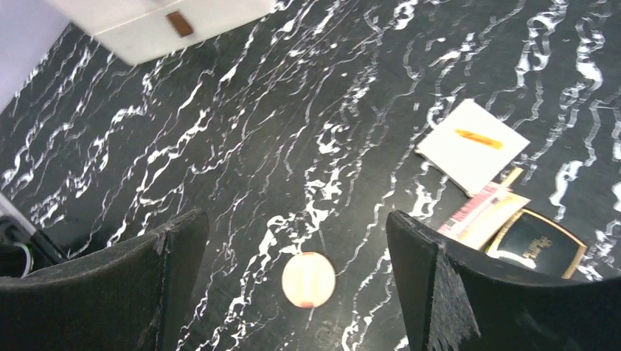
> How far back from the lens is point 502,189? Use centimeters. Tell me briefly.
Point 502,189 sits 31.0 centimeters from the camera.
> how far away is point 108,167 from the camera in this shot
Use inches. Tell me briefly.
In this image, the depth of point 108,167 is roughly 18.8 inches.
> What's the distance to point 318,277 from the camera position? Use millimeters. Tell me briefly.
Looking through the camera, point 318,277 is about 344 millimeters away.
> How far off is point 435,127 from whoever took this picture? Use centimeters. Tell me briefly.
Point 435,127 lies at roughly 36.7 centimeters from the camera.
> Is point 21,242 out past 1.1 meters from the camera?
no
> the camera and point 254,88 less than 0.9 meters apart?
yes
